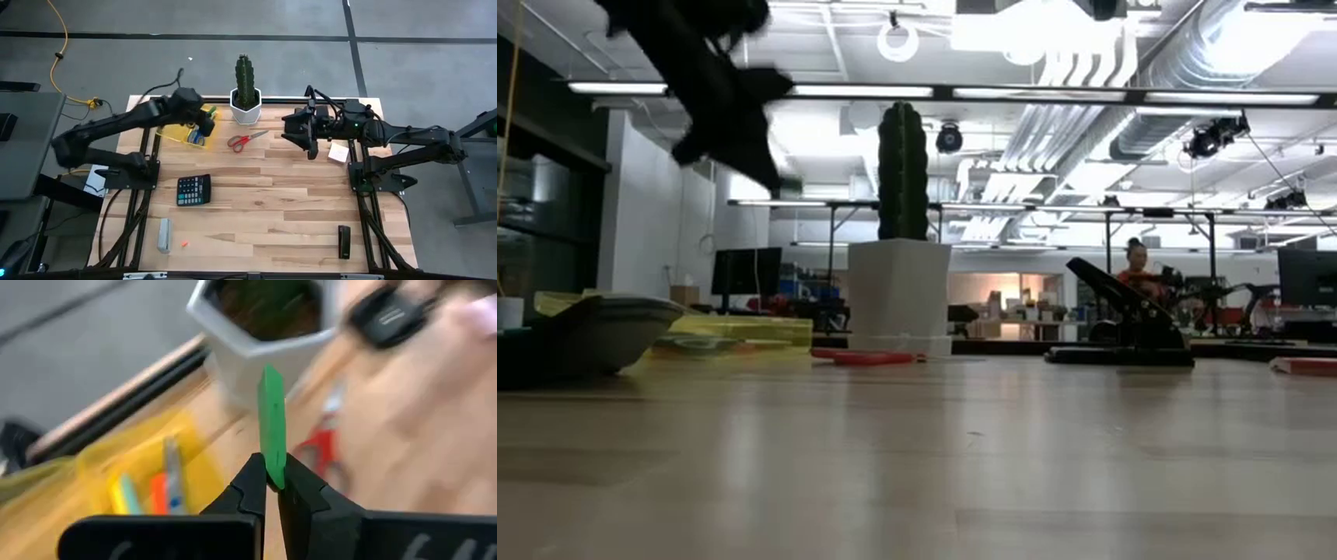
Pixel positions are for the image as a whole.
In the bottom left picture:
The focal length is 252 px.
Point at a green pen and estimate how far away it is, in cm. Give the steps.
Pixel: (272, 427)
Endpoints: (270, 365), (273, 484)
Size in the image = √((273 − 270)² + (484 − 365)²) = 119 px
Real size ≈ 4.5 cm
Depth = focal length × real size / size in the image = 252 × 4.5 / 119 = 9.5 cm
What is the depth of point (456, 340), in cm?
43.3
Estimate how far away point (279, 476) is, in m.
0.088
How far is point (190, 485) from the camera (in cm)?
29.2
